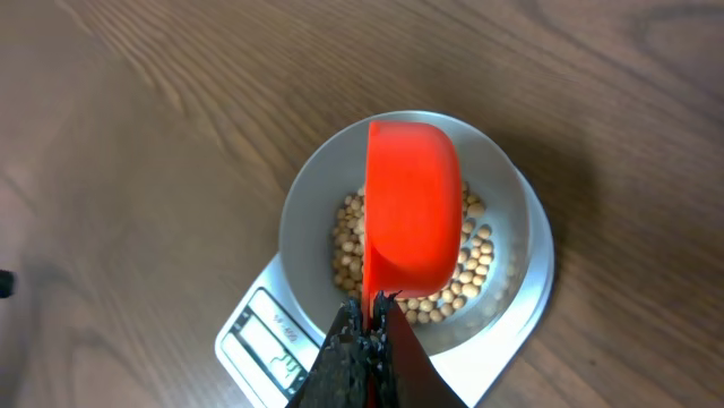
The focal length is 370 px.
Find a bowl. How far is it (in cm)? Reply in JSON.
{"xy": [330, 177], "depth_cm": 20.9}
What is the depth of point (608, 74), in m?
0.24
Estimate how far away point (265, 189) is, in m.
0.30
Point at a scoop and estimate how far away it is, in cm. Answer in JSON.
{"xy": [413, 188], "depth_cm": 10.4}
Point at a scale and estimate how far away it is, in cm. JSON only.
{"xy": [269, 339], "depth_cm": 24.4}
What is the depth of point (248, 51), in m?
0.36
